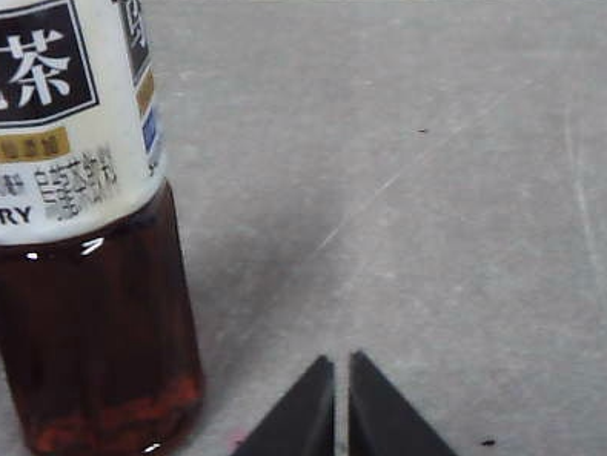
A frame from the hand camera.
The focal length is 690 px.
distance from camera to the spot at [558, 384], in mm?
267
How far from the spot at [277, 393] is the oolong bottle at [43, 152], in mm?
136
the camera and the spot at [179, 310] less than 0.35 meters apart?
yes
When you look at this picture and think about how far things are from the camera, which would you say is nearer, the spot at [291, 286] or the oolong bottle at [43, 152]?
oolong bottle at [43, 152]
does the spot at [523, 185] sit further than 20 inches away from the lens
no
